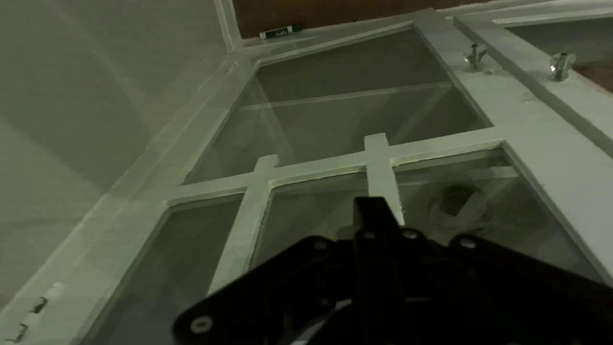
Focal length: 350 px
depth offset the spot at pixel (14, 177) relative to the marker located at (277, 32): -704 mm
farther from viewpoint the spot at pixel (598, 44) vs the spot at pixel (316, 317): the spot at pixel (598, 44)
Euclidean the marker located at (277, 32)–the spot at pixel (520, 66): 659 mm
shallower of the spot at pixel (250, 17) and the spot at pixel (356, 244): the spot at pixel (356, 244)
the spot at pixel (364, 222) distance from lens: 141 mm
